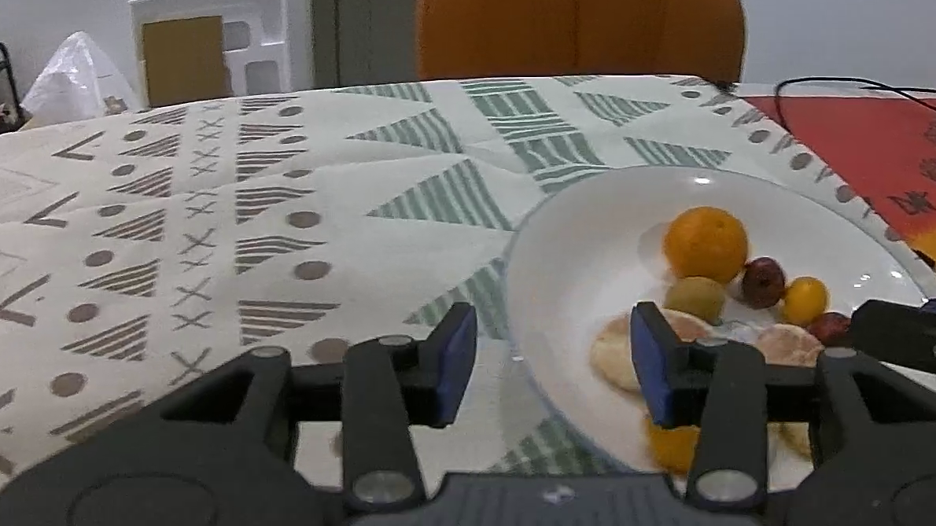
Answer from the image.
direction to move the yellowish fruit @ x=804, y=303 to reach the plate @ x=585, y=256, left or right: left
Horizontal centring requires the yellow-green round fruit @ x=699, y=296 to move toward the left.
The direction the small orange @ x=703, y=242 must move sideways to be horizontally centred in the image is left.
